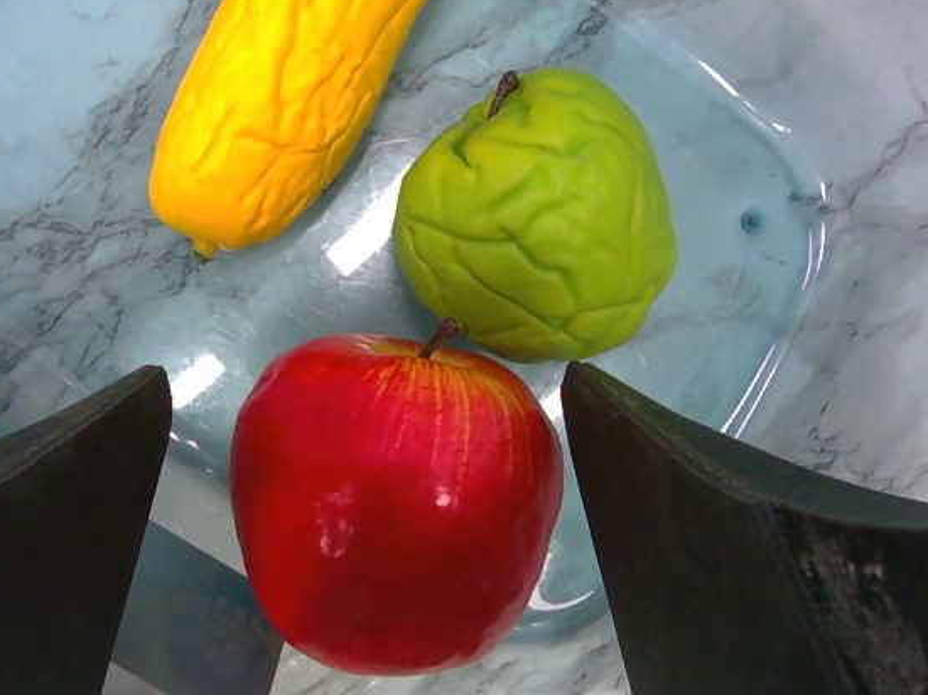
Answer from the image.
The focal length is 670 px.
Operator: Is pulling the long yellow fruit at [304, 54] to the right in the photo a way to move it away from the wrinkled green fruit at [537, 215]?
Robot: no
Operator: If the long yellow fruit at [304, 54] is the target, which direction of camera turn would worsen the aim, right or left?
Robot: right
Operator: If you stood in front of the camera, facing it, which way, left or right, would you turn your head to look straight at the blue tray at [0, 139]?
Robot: right
